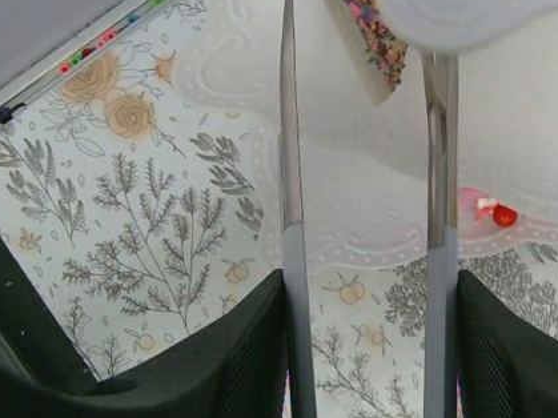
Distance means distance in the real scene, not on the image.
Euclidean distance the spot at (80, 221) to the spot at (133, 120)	7 cm
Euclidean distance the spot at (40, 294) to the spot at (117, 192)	8 cm
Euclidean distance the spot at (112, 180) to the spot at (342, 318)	16 cm
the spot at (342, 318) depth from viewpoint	34 cm
